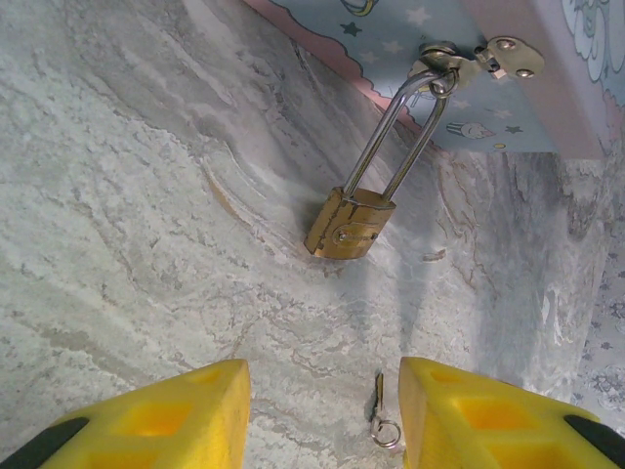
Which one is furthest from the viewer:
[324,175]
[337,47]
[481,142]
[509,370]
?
[509,370]

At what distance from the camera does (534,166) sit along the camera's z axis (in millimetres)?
301

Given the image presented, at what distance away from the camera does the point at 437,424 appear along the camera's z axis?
0.06m

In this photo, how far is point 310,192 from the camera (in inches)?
5.77

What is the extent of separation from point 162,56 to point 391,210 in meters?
0.09

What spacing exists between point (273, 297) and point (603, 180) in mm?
493

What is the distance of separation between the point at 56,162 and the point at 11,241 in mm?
21

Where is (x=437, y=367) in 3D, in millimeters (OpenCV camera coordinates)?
(26, 29, 82)

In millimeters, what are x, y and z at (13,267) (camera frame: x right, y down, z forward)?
(-71, 7, 88)

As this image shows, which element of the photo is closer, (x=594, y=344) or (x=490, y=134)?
(x=490, y=134)

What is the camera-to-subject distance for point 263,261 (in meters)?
0.14

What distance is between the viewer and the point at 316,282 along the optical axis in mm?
156

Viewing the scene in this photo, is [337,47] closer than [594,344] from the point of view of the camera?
Yes

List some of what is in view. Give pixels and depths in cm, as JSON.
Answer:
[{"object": "tin box", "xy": [392, 38], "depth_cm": 11.4}, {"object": "padlock", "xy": [349, 227], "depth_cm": 13.8}]

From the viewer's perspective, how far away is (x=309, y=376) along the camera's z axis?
6.37 inches

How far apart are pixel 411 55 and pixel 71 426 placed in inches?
4.96

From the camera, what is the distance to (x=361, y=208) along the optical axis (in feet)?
0.44

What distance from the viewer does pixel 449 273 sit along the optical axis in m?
0.23
